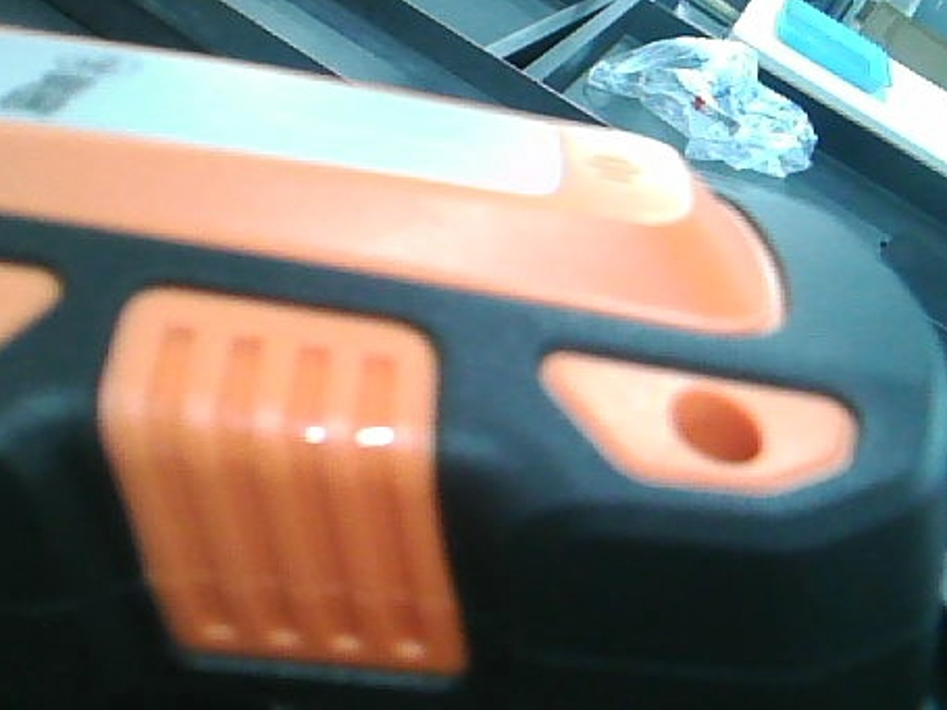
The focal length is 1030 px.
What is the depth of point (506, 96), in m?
0.960
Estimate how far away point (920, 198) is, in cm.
169.9
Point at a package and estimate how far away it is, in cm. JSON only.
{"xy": [698, 82], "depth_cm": 141.3}
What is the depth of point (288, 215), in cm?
7.0
